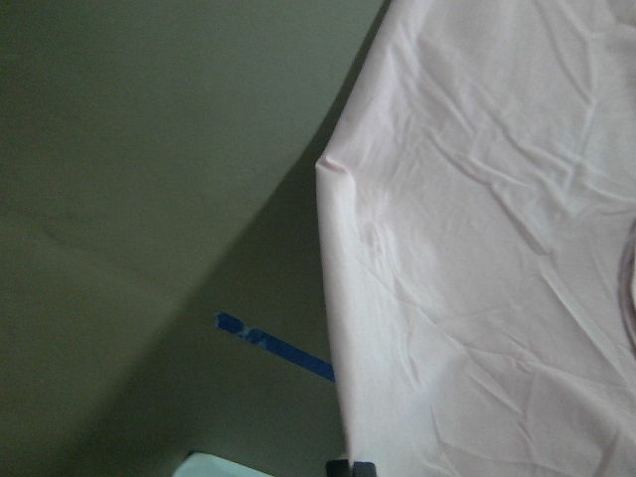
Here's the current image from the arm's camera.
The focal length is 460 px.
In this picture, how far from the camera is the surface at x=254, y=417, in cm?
32.8
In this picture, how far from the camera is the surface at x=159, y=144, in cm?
28.6
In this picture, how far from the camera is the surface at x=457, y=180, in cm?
33.6
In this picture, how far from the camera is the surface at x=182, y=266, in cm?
29.9
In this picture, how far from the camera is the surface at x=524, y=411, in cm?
34.8
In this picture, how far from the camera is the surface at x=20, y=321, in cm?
27.8
